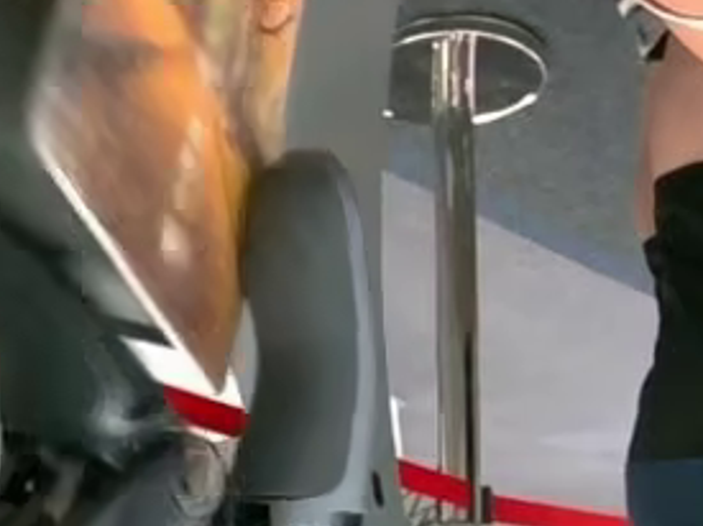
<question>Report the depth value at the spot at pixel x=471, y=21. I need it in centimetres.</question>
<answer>Depth: 203.2 centimetres.</answer>
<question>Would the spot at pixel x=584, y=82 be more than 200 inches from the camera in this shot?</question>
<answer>nope</answer>
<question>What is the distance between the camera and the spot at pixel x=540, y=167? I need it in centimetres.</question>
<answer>253.9 centimetres, roughly.</answer>
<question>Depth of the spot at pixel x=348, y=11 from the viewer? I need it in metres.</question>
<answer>The camera is 1.650 metres from the spot at pixel x=348, y=11.</answer>
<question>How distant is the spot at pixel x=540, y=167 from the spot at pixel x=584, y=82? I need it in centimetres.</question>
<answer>35.5 centimetres</answer>
